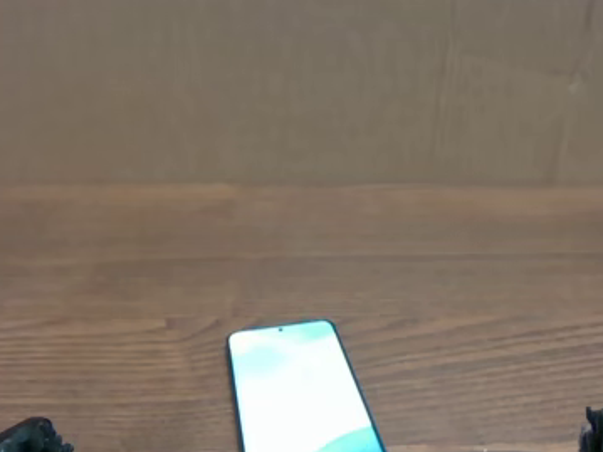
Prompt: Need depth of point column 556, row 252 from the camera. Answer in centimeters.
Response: 49.1

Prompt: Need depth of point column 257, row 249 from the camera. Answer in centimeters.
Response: 49.4

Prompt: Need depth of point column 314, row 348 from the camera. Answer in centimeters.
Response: 35.9

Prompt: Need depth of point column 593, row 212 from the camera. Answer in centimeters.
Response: 56.4

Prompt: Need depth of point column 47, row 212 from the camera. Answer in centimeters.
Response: 55.9

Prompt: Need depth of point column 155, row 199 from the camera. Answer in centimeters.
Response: 58.8

